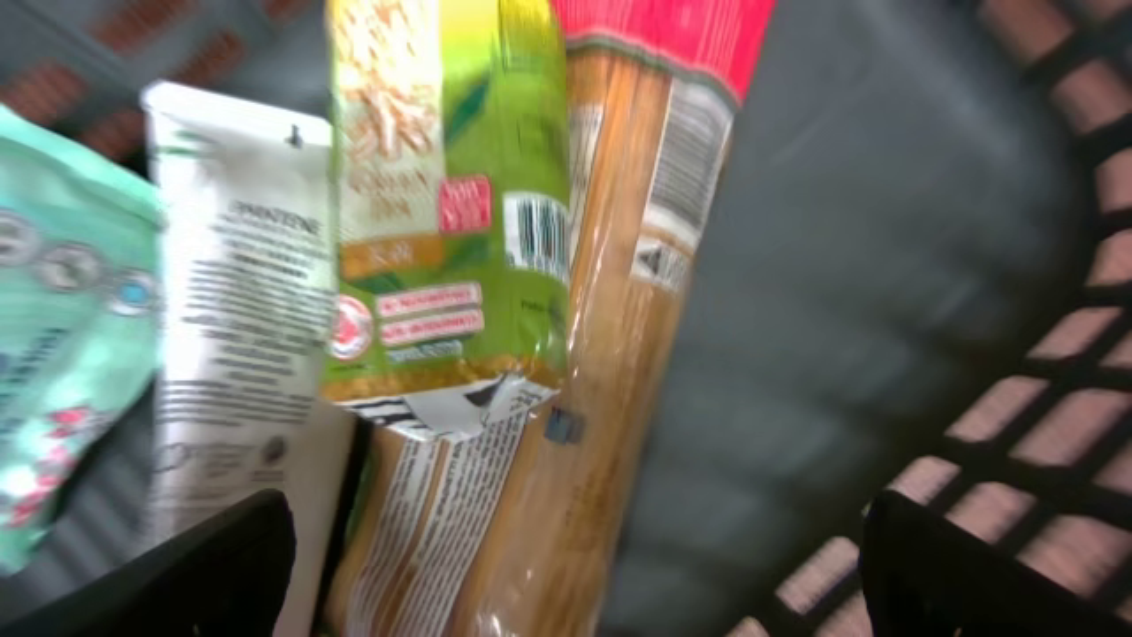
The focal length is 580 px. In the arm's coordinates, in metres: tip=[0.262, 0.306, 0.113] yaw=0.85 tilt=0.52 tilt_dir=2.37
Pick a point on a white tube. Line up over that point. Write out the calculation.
White tube: at (237, 151)
Spot straight below the gripper: (556, 459)
Error right in the picture ≈ -0.086 m
Error up in the picture ≈ 0.081 m
Picture right, in the arm's axes = (cos(yaw), sin(yaw)) = (cos(0.85), sin(0.85)) = (0.660, 0.751)
Picture up, in the arm's axes = (-sin(yaw), cos(yaw)) = (-0.751, 0.660)
Move = error right × picture right + error up × picture up = -0.086 × (0.660, 0.751) + 0.081 × (-0.751, 0.660) = (-0.118, -0.011) m
Target = tip + move = (0.262, 0.306) + (-0.118, -0.011) = (0.144, 0.295) m
Length of the move = √((-0.118)² + (-0.011)²) = 0.119 m
Lined up to begin with (within 0.02 m)? 0.119 ≥ 0.02, so no
